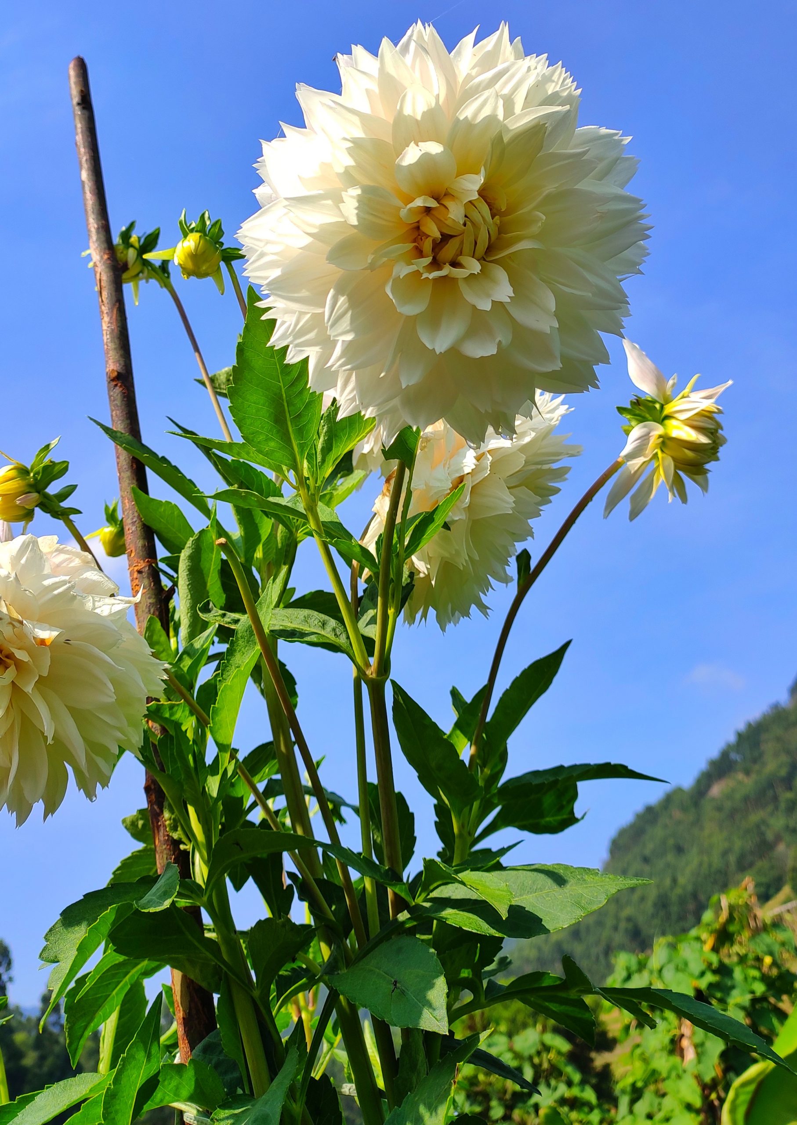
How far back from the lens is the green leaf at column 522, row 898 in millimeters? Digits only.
522
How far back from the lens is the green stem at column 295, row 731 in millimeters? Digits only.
588
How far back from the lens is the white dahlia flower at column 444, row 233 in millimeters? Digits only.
480
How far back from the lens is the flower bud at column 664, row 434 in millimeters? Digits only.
620
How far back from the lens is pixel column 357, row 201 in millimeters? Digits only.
452
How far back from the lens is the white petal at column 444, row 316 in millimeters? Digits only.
461
